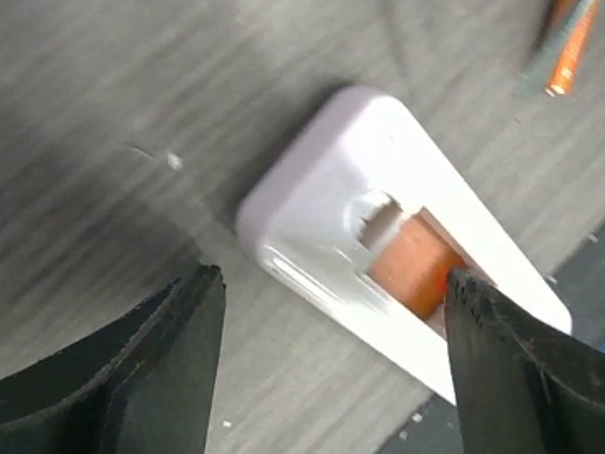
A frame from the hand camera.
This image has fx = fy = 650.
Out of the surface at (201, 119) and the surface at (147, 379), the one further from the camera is the surface at (201, 119).
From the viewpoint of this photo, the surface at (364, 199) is 14.8cm away.
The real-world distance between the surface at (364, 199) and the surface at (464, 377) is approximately 4.7cm.
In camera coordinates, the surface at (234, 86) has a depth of 13.9cm.
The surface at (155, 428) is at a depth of 9.8cm.
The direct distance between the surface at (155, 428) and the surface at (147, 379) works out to 1.0cm.
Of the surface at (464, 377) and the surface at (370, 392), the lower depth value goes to the surface at (464, 377).
